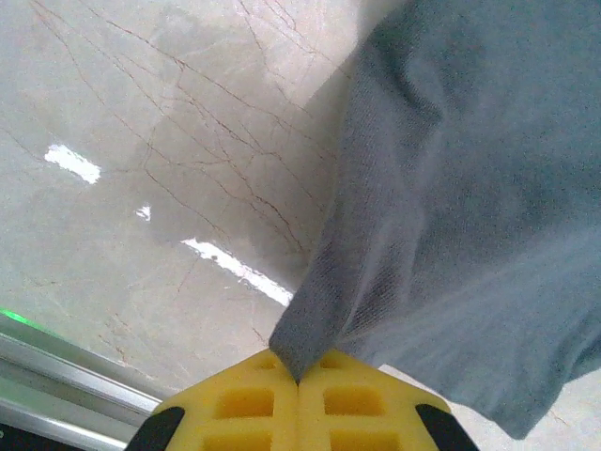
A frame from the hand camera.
Q1. From where the camera sits, does the spot at pixel <159, 289> lie nearer than the spot at pixel <526, 320>? Yes or no?
A1. Yes

Q2. between the spot at pixel <315, 38> and the spot at pixel <489, 267> which is further from camera
A2. The spot at pixel <489, 267>

Q3. Find the depth of the spot at pixel <74, 280>.
A3. Roughly 12.3 centimetres

Q4. From the camera, how far is the spot at pixel <215, 134>?
A4. Roughly 11.4 centimetres

Q5. Tell me the distance from the viewpoint to the spot at pixel <359, 39>.
A5. Roughly 11.1 centimetres

